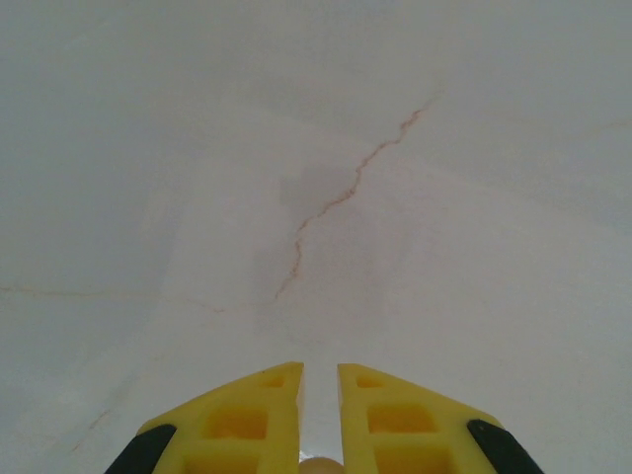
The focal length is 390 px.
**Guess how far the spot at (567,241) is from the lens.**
The camera is separated from the spot at (567,241) by 0.154 meters.

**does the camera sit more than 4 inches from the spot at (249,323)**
Yep

